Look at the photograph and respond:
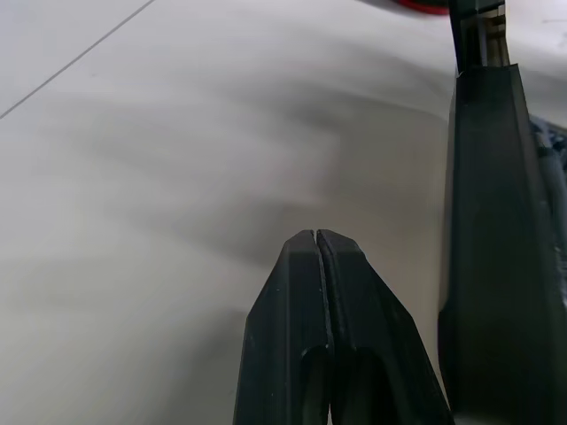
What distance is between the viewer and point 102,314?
0.10m

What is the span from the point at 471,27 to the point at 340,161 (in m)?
0.08

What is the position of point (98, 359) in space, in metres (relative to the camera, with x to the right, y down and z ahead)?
(-0.052, 0.041, 0.097)

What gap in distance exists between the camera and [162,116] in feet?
0.52

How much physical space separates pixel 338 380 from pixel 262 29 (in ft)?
0.72

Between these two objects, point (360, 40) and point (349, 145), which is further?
point (360, 40)

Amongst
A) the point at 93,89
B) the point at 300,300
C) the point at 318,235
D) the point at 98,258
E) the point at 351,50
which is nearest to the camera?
the point at 300,300

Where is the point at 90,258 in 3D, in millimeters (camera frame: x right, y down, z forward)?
(-64, 14, 115)

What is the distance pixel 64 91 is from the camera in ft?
0.53

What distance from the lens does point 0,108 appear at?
14.8cm

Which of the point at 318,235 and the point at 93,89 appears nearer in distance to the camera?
the point at 318,235

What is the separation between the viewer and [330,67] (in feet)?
0.69

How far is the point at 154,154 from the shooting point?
14.5cm

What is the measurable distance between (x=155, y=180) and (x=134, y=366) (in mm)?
70

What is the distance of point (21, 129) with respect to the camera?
0.14 metres

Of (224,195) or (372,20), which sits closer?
(224,195)

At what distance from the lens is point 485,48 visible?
145 millimetres

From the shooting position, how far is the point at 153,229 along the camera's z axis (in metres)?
0.12

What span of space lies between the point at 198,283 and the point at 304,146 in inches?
3.17

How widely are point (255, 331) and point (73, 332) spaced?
6.9 centimetres

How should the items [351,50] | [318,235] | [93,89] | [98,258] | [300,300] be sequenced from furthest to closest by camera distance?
1. [351,50]
2. [93,89]
3. [98,258]
4. [318,235]
5. [300,300]

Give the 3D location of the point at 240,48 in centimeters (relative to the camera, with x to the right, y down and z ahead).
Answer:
(-2.6, -9.8, 20.6)
